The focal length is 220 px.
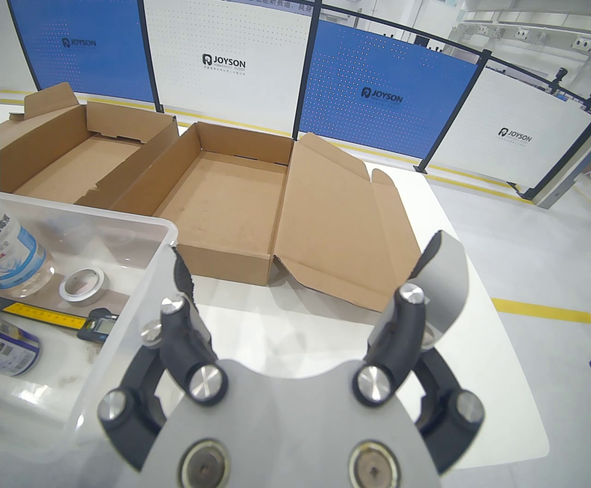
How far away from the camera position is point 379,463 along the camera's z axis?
4.5 cm

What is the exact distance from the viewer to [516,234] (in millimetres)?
1866

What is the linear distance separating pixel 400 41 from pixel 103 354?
8.152 ft

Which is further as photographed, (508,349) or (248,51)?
(248,51)

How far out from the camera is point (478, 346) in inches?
11.68

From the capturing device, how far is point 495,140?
2.12 m

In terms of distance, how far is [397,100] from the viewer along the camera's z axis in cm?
201.4

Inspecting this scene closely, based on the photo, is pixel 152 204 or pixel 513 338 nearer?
pixel 152 204

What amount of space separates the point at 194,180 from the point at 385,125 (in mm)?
2306

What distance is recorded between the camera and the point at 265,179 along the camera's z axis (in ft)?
1.53

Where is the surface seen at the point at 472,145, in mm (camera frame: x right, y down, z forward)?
(1834, -928, 2192)

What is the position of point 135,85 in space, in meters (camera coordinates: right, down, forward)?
(-1.630, -1.530, 2.119)

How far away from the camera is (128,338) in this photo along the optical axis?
0.16 meters

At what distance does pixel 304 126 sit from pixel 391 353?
2.52 meters

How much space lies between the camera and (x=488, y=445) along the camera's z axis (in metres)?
0.22

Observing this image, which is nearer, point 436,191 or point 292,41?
point 292,41

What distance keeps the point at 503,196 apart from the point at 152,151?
3205mm
